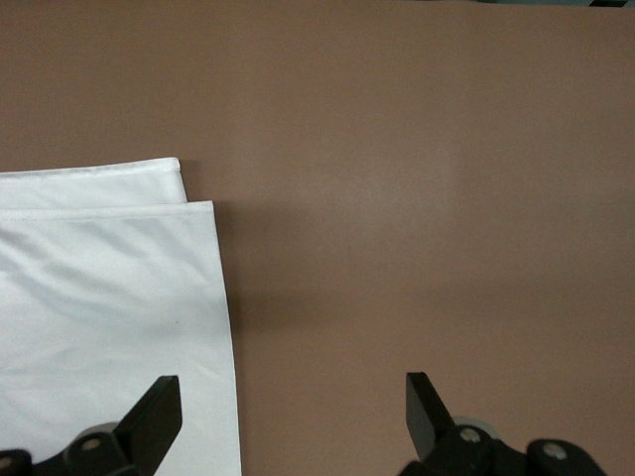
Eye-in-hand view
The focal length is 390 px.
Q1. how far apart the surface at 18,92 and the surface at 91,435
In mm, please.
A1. 339 mm

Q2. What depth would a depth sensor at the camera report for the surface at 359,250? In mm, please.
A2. 351 mm

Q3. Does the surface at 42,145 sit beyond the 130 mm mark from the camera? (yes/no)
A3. Yes

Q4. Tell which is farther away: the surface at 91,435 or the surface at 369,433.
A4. The surface at 369,433

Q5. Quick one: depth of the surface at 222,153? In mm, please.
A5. 336 mm

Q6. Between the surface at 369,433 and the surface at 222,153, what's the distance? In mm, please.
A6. 294 mm

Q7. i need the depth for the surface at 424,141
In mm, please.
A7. 348 mm

